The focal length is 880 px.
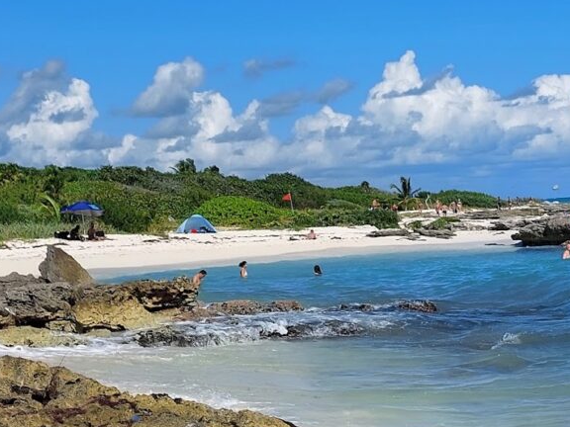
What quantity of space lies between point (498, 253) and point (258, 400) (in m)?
33.8

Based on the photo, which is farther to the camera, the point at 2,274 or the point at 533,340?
the point at 2,274

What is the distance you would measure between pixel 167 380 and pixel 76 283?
32.6 ft

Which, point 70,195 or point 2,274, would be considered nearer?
point 2,274

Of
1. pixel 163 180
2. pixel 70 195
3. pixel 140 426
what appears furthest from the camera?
pixel 163 180

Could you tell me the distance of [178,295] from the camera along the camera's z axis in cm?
1979

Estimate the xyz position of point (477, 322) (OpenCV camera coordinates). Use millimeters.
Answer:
(4355, 2489, 20228)

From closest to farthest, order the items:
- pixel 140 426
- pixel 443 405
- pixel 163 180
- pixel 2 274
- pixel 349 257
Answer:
1. pixel 140 426
2. pixel 443 405
3. pixel 2 274
4. pixel 349 257
5. pixel 163 180

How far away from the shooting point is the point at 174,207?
62.7 metres

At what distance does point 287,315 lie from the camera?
20.1m

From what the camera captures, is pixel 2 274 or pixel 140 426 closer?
pixel 140 426

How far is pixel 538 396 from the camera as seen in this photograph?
1207 cm

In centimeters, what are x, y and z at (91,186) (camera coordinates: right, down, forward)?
(-1342, -189, 6077)

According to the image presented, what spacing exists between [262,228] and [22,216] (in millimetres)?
17636

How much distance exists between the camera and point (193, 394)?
1145 centimetres

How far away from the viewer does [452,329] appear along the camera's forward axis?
62.7ft

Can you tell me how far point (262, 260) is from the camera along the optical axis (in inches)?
1591

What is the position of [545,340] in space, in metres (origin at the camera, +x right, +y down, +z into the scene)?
(5.09, 2.50, 17.50)

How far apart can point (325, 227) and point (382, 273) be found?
26.2 metres

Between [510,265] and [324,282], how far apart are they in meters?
9.40

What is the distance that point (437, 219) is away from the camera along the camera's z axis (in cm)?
6229

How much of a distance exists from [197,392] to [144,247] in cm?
3095

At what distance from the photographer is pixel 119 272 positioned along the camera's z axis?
3366cm
